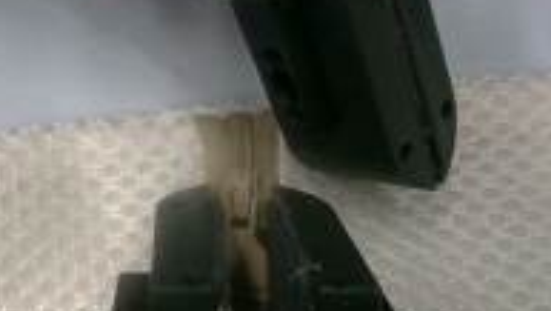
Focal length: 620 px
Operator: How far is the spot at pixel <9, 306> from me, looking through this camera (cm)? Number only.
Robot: 10.5
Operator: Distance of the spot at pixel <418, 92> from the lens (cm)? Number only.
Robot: 10.1
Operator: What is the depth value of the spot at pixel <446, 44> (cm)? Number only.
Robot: 13.9
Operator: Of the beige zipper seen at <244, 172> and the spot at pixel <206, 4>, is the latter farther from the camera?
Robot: Yes
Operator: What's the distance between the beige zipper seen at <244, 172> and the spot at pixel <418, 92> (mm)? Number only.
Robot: 30
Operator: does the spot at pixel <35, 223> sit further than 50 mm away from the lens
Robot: Yes
